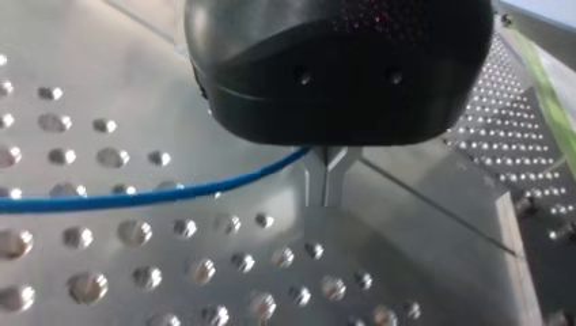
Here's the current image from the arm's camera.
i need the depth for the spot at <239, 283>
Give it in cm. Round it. ~12 centimetres
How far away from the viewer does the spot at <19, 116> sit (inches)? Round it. ~5 inches
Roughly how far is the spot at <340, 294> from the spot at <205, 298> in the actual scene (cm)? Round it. ~4 centimetres
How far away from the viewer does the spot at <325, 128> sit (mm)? ~88 millimetres
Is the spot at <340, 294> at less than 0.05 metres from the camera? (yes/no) No
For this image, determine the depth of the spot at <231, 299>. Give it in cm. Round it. ~11 centimetres
